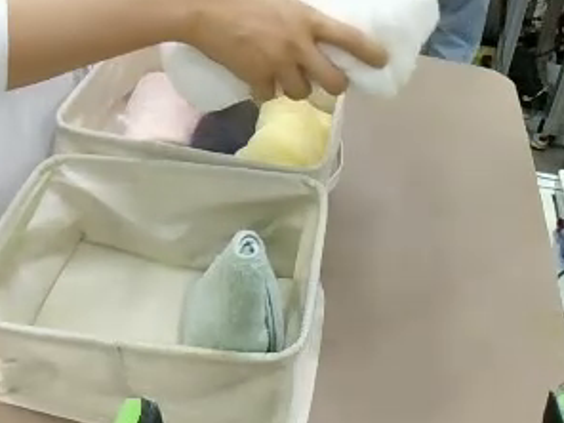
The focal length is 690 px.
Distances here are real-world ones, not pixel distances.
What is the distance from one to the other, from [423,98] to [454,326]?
46.5 centimetres

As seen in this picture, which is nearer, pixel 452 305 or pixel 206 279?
pixel 206 279

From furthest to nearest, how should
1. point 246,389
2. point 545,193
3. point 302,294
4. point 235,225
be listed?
point 545,193, point 235,225, point 302,294, point 246,389

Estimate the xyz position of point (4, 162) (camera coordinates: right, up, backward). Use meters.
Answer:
(-0.284, 0.050, -0.669)

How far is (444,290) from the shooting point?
2.381ft

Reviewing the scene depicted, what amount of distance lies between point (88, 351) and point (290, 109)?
1.307 ft

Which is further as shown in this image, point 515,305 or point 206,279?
point 515,305

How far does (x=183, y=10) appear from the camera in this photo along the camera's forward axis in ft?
1.588

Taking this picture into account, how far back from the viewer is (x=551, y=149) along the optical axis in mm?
2728

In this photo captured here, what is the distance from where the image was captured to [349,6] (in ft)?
1.768

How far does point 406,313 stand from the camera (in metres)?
0.695

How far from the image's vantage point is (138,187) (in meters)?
0.658

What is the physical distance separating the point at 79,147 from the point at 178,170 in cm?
11.0

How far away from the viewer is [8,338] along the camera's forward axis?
1.622ft

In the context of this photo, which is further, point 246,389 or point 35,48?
point 246,389

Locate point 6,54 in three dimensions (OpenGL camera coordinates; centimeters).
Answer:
(-19.5, 11.0, -45.3)

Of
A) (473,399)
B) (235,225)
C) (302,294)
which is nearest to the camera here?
(302,294)

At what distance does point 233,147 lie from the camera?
75.6cm

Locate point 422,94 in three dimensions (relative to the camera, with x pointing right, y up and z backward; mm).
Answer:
(217, 184, -1051)

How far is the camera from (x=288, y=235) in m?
0.672

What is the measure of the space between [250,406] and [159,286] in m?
0.207

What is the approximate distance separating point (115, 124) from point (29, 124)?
12.3 centimetres

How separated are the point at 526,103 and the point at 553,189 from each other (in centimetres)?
179.0
